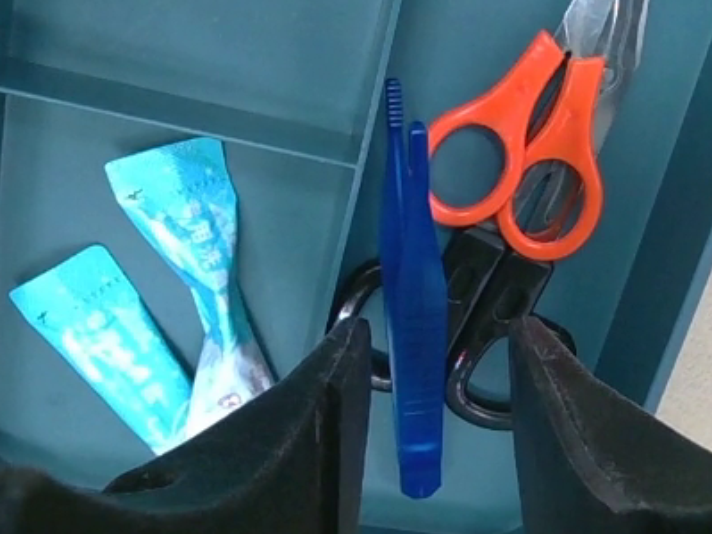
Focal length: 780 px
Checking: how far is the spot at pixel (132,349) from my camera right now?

18 centimetres

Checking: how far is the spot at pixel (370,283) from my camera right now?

18 centimetres

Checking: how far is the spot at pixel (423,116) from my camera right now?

17 centimetres

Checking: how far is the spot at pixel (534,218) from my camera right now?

17 centimetres

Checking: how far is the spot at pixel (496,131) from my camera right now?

17 centimetres

